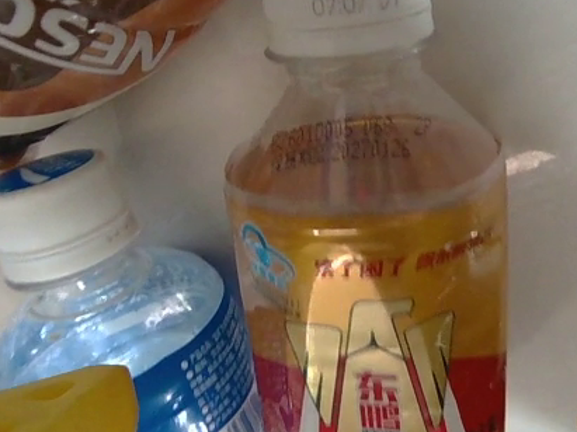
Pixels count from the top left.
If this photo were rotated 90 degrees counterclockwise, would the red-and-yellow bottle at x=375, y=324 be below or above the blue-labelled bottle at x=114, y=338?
above
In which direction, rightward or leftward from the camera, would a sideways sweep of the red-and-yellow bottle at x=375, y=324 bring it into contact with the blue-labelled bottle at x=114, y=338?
leftward
